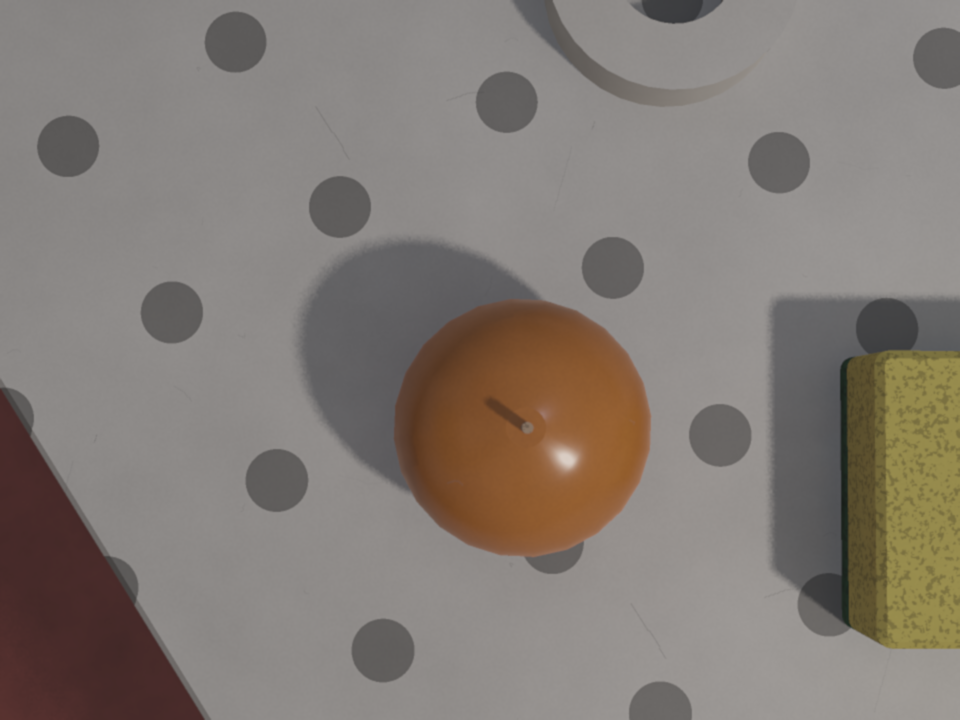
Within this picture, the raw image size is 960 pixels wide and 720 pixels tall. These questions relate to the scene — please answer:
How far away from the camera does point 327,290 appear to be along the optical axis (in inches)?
14.21

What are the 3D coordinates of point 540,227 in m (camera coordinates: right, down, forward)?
(0.016, -0.036, 0.362)

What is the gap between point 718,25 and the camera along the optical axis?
1.132 feet

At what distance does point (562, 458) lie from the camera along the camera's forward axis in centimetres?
30.2

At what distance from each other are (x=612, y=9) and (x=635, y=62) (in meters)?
0.015

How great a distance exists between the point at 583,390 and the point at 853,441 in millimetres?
85

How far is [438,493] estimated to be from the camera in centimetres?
31.0

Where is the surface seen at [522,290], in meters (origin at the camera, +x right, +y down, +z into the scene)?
(0.012, -0.019, 0.361)

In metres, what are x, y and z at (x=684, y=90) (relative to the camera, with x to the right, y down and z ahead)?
(0.053, -0.070, 0.346)

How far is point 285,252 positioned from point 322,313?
0.064 feet

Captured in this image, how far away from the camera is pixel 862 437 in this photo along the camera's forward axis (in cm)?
33.7

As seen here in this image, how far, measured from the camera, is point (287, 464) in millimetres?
359

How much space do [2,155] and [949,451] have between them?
25.9cm

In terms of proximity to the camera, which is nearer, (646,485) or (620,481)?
(620,481)

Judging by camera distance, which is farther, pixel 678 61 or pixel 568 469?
pixel 678 61

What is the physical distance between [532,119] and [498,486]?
11.2 cm

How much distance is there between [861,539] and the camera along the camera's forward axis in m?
0.338

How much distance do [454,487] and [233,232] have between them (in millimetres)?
104

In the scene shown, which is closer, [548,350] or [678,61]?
[548,350]

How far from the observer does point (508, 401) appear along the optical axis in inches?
11.87

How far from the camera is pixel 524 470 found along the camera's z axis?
0.301 meters
